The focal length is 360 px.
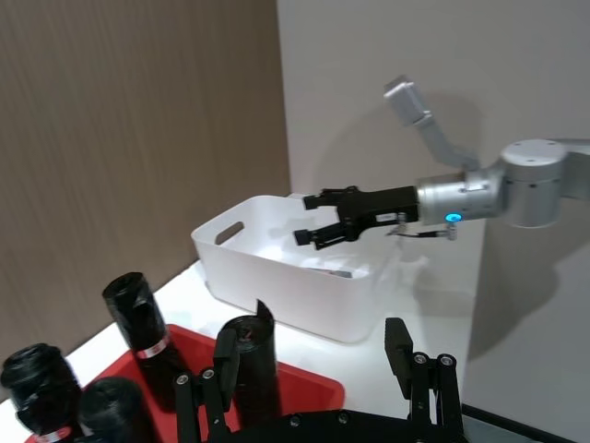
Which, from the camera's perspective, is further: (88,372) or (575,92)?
(575,92)

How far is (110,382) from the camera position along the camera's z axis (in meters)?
0.243

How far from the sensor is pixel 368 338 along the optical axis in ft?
1.624

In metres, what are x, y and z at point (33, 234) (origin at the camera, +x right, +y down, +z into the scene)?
(-0.324, 0.023, 0.444)

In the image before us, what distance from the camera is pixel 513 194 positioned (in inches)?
14.92

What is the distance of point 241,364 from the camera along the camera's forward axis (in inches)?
10.61

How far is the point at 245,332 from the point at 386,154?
0.655 m

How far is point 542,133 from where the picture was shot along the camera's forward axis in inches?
27.11

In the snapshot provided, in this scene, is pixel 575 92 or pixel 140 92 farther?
pixel 575 92

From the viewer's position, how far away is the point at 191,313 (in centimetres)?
56.9

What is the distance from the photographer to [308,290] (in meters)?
0.468

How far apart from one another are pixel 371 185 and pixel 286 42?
39.6cm

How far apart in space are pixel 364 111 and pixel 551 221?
516 millimetres

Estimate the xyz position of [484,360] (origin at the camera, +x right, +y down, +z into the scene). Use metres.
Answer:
(0.503, 0.385, 0.965)

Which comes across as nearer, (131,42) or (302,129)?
(131,42)

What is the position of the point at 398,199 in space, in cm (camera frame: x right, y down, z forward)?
(12.0, -2.0, 42.6)

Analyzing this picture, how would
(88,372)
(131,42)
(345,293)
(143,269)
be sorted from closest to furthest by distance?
1. (345,293)
2. (88,372)
3. (131,42)
4. (143,269)

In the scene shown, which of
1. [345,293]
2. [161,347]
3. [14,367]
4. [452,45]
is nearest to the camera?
[14,367]

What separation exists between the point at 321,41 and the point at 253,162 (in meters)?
0.312

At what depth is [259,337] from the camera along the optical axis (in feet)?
0.911

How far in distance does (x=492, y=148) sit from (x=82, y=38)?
2.411 ft

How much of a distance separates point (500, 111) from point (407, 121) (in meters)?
0.461

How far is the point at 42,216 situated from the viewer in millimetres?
450
